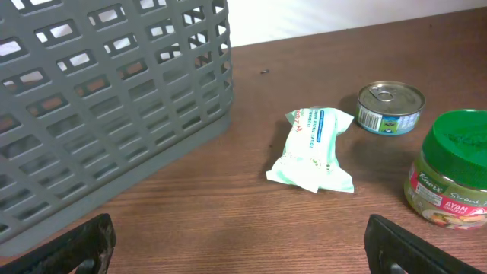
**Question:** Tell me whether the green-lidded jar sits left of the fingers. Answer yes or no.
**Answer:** no

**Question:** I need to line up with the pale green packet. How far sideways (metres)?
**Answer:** 0.065 m to the right

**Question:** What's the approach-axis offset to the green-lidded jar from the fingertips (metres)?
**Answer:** 0.082 m

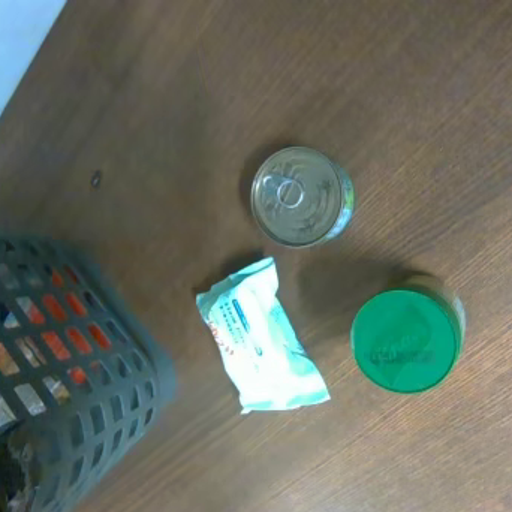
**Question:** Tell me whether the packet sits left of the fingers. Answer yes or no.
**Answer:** yes

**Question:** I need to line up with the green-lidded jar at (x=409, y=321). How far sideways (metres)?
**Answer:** 0.073 m to the right

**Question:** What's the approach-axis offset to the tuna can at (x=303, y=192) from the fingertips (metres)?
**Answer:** 0.286 m

